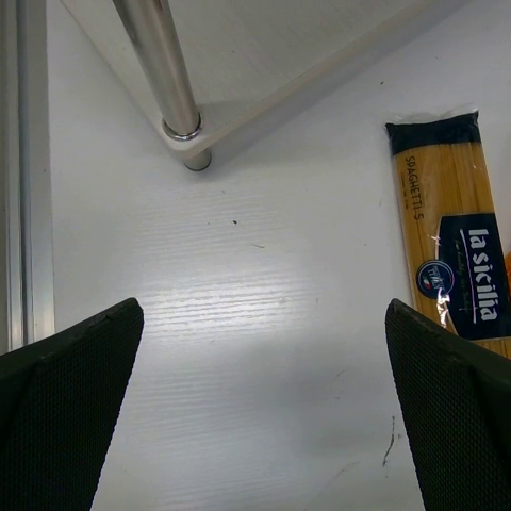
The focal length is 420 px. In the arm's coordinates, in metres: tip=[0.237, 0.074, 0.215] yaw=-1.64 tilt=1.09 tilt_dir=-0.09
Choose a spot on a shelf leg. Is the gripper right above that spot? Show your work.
Shelf leg: at (146, 18)
Where the gripper would land: (263, 330)
Gap right in the picture ≈ -0.055 m
Gap up in the picture ≈ 0.134 m
Picture right, in the arm's axes = (cos(yaw), sin(yaw)) = (cos(-1.64), sin(-1.64)) = (-0.069, -0.998)
Picture up, in the arm's axes = (-sin(yaw), cos(yaw)) = (0.998, -0.069)
Move = gap right · picture right + gap up · picture up = -0.055 · (-0.069, -0.998) + 0.134 · (0.998, -0.069) = (0.138, 0.046) m
New position = tip + move = (0.237, 0.074) + (0.138, 0.046) = (0.375, 0.120) m
Length of the move = √(0.138² + 0.046²) = 0.145 m
Lined up (within 0.02 m)? 0.145 ≥ 0.02, so no
